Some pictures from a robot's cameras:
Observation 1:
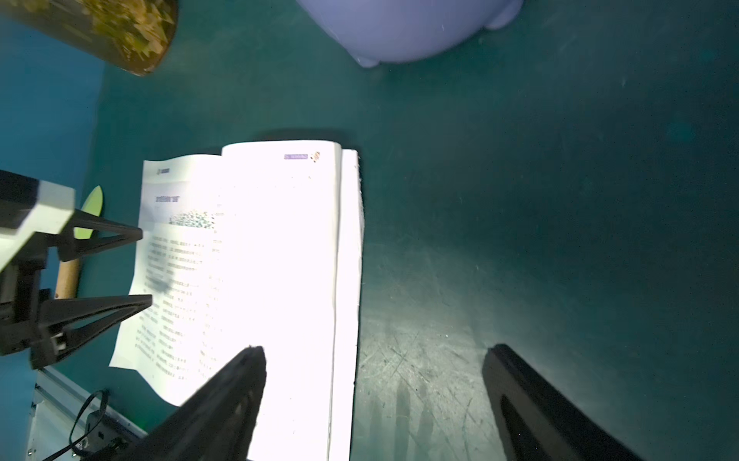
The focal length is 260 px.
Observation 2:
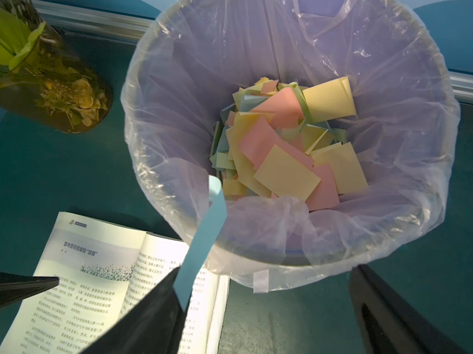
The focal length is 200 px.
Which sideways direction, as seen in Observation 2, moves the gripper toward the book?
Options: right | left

left

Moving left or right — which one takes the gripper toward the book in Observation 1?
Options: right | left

left

